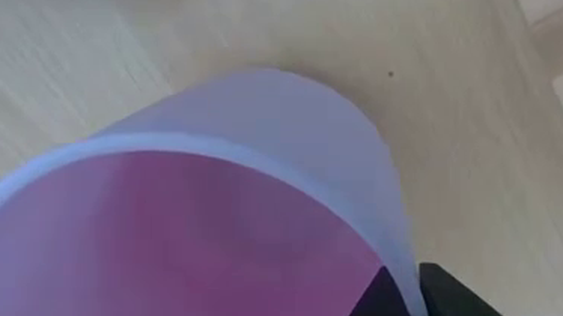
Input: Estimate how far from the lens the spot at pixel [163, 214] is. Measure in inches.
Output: 5.9
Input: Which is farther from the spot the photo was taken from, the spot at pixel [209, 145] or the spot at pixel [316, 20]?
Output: spot at pixel [316, 20]
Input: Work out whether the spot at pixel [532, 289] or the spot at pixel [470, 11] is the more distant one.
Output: spot at pixel [532, 289]
